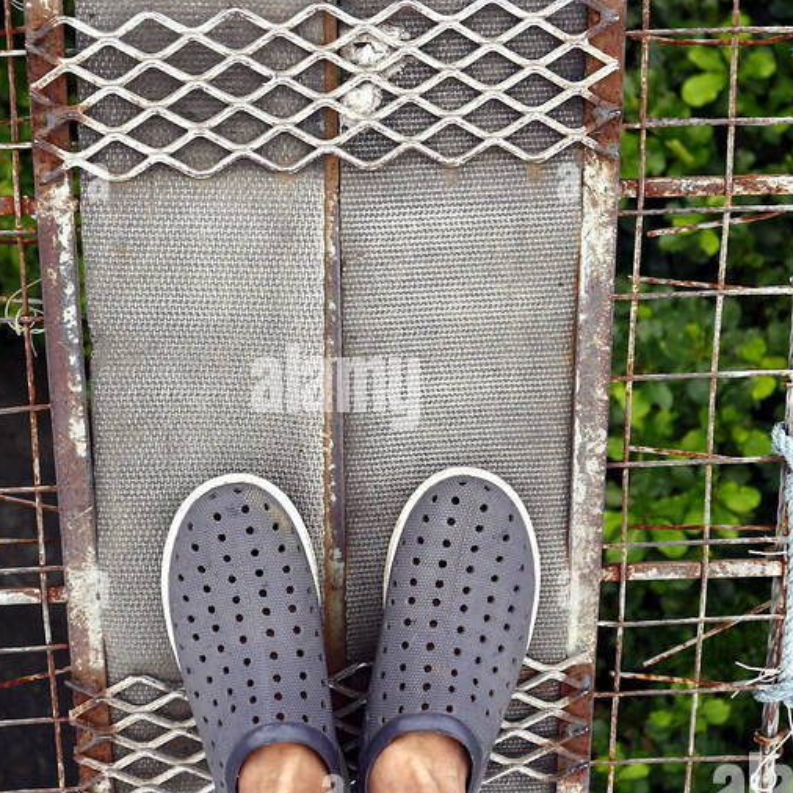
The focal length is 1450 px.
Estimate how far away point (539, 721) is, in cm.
102.9
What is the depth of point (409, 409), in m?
0.99
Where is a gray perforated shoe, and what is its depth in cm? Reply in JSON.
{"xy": [450, 621], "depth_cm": 95.5}
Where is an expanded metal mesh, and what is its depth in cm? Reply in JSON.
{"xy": [340, 77], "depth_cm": 93.3}
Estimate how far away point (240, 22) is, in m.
0.92
